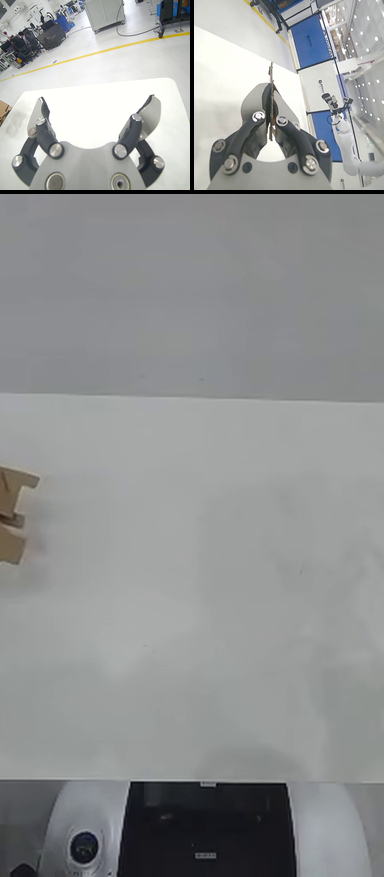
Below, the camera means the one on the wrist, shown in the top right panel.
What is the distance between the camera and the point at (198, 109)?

0.181 meters.

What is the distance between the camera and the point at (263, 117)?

0.087 meters.

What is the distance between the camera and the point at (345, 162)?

0.801 meters.

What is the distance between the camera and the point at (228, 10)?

1.137 meters.

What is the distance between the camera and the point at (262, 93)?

0.113 meters.

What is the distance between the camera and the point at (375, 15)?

3.658 meters.

